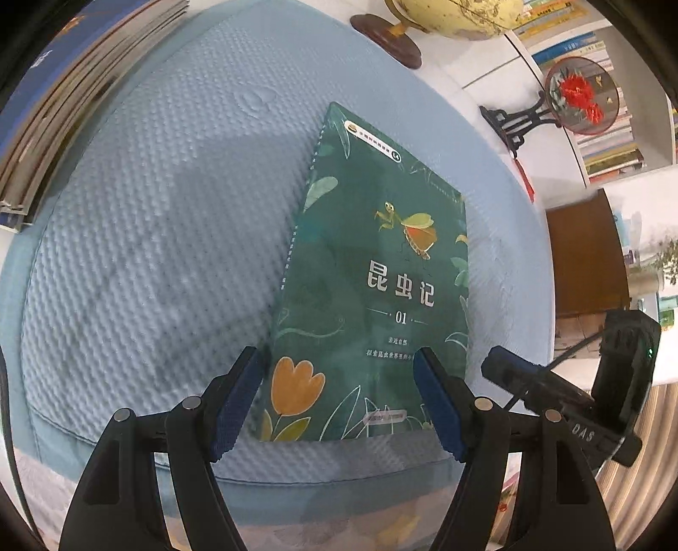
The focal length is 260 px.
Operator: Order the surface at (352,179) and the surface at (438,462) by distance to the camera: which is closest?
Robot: the surface at (352,179)
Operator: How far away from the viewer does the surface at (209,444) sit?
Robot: 0.060 m
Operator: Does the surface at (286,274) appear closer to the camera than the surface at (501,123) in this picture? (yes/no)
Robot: yes
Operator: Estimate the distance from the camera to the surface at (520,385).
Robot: 0.138 m
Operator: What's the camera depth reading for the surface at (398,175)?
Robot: 0.203 m
